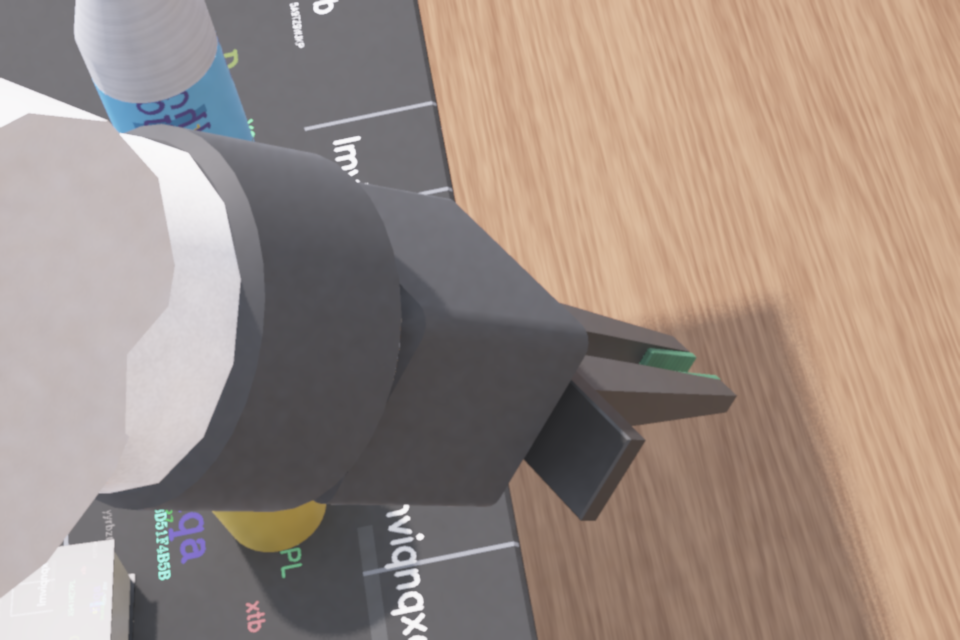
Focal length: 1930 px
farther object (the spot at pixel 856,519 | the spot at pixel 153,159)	The spot at pixel 856,519.
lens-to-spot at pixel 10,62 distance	1.057 metres.
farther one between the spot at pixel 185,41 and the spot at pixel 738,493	The spot at pixel 738,493.
